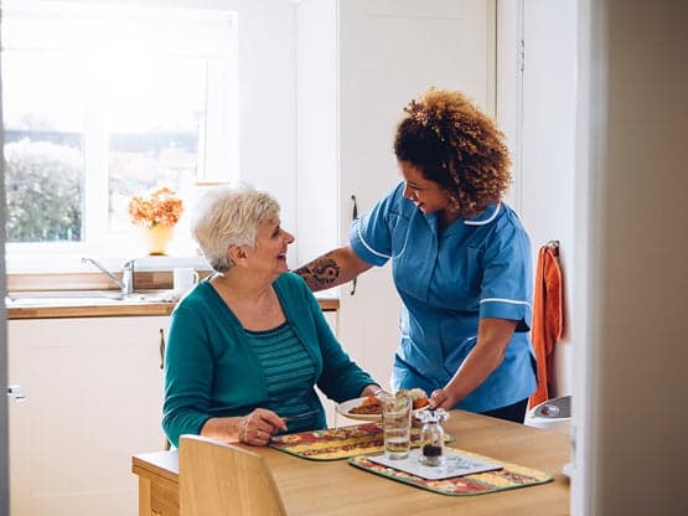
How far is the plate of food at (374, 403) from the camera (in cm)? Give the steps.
Opposite edges: (338, 413), (428, 398)
Real size ≈ 18.7 cm
Apparent size = sqrt((428 - 338)^2 + (413 - 398)^2) = 91 px
Focal length ≈ 1010 px
Depth = focal length * real size / apparent size = 1010 * 18.7 / 91 = 207.5 cm
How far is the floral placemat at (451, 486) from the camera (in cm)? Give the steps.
Opposite edges: (355, 467), (553, 479)
Real size ≈ 35.3 cm
Apparent size = sqrt((553 - 355)^2 + (479 - 467)^2) = 198 px
Depth = focal length * real size / apparent size = 1010 * 35.3 / 198 = 180.1 cm
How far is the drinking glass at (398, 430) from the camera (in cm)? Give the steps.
Opposite edges: (397, 394), (396, 459)
Real size ≈ 12.4 cm
Apparent size = sqrt((397 - 396)^2 + (459 - 394)^2) = 65 px
Depth = focal length * real size / apparent size = 1010 * 12.4 / 65 = 192.7 cm
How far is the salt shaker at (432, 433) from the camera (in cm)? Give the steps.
Opposite edges: (432, 408), (428, 465)
Real size ≈ 10.6 cm
Apparent size = sqrt((432 - 428)^2 + (465 - 408)^2) = 57 px
Depth = focal length * real size / apparent size = 1010 * 10.6 / 57 = 187.8 cm
